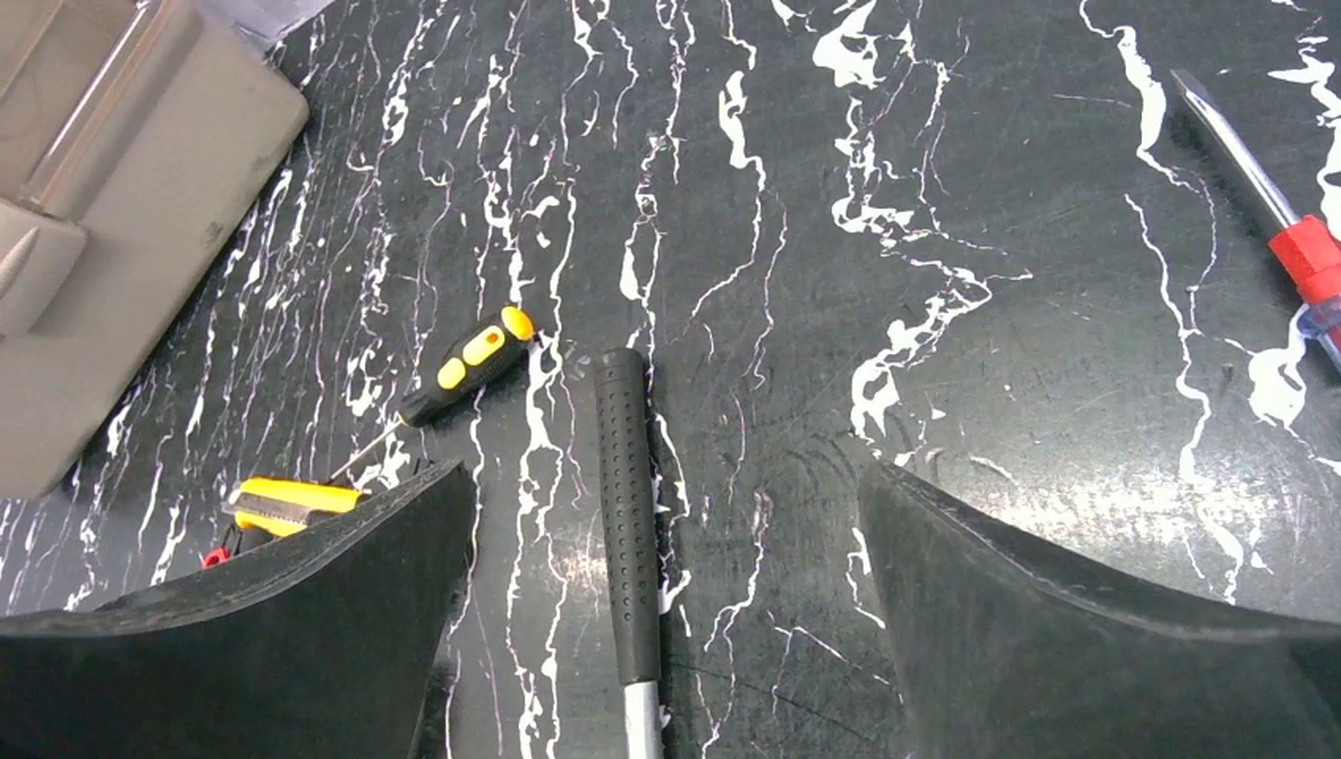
Give your best guess for how wide the handle @ 622,380 is.
approx. 1.9 centimeters
Estimate the physical length of the handle @ 622,380 from the picture.
approx. 12.4 centimeters
